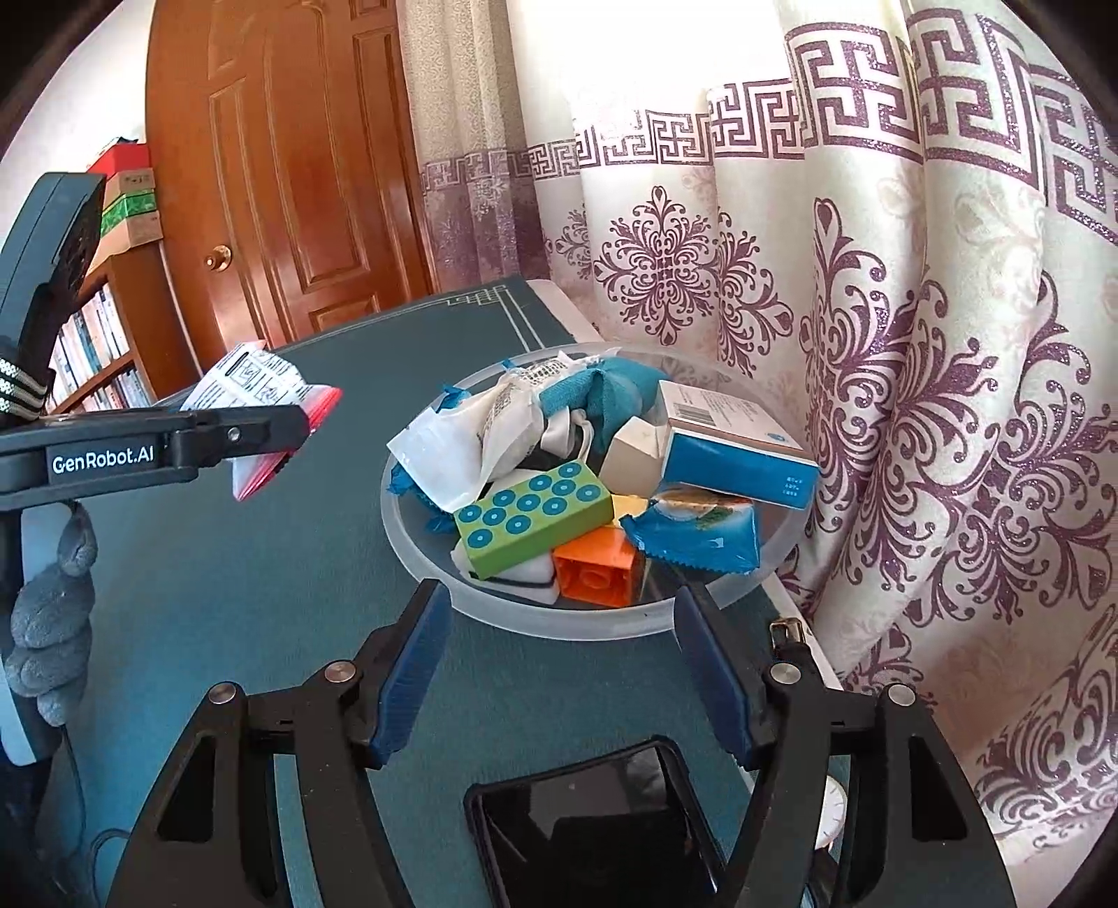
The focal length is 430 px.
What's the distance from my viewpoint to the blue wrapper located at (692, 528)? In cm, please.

15.3 centimeters

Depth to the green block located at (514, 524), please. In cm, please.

16.2 centimeters

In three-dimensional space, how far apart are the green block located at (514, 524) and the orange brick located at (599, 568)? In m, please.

0.038 meters

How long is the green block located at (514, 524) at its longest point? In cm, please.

5.8 centimeters

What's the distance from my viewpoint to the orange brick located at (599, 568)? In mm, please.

168 millimeters

